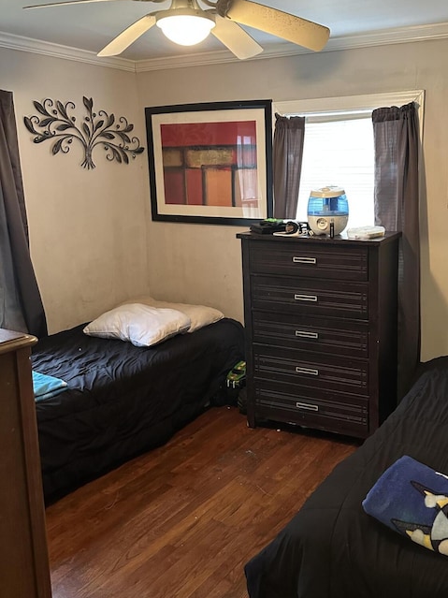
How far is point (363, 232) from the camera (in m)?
3.09
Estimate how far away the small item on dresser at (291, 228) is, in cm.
329.1
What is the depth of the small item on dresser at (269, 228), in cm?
327.9
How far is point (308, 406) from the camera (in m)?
3.26
